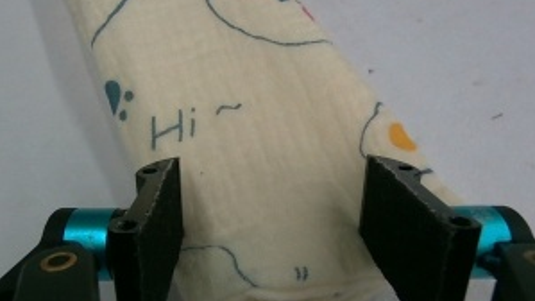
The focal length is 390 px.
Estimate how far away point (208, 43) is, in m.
0.131
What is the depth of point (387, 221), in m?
0.082
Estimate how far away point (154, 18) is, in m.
0.140
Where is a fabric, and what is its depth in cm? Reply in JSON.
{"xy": [237, 94], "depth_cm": 11.8}
